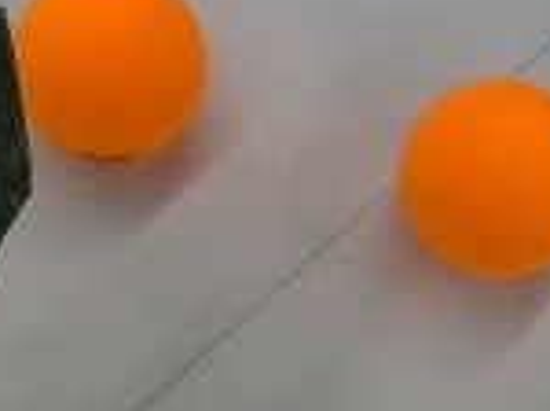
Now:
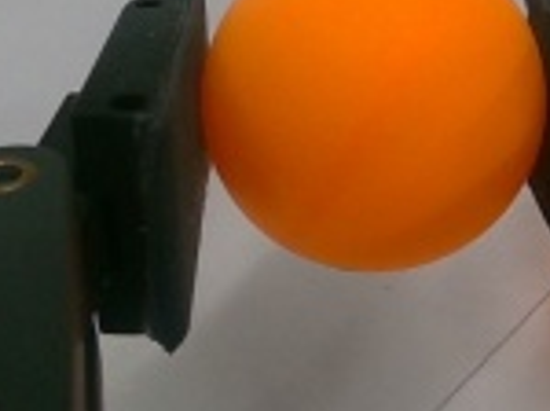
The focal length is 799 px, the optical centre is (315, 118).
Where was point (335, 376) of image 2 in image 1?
[190, 263]
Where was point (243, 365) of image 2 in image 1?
[112, 255]
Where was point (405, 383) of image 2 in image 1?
[250, 268]
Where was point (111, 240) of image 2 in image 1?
on the gripper
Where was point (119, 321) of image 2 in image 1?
on the gripper
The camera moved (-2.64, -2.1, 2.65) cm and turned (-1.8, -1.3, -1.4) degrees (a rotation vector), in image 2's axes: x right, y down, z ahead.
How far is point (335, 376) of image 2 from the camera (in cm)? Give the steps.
In image 1: (190, 263)
Lens distortion: small
Without the rotation = (190, 263) rotated by (1.8, 1.3, 1.4) degrees = (206, 234)
Parallax in y = 234 - 376 = -142 px
Pixels from centre = 234 - 118 = 116 px
Depth = (focal length * move down - pixels from centre * move ahead) / parallax = (799 * (-2.1) - 116 * 2.65) / (-142) = (-1677.9 - 307.4) / (-142) = -1985.3 / (-142) = 14.0 cm
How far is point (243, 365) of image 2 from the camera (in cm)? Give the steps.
In image 1: (112, 255)
Lens distortion: small
Without the rotation = (112, 255) rotated by (1.8, 1.3, 1.4) degrees = (129, 224)
Parallax in y = 224 - 365 = -141 px
Pixels from centre = 224 - 118 = 106 px
Depth = (focal length * move down - pixels from centre * move ahead) / parallax = (799 * (-2.1) - 106 * 2.65) / (-141) = (-1677.9 - 280.9) / (-141) = -1958.8 / (-141) = 13.9 cm
